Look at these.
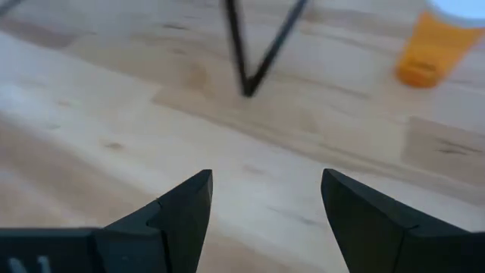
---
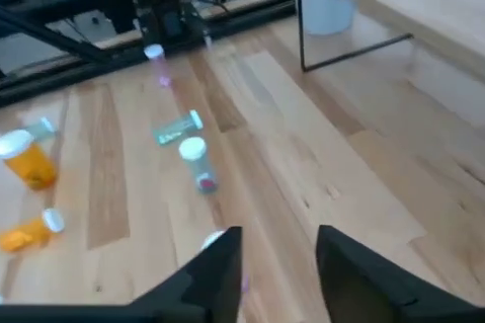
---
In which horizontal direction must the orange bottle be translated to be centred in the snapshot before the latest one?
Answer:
left
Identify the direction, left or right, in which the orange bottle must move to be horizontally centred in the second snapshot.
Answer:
right
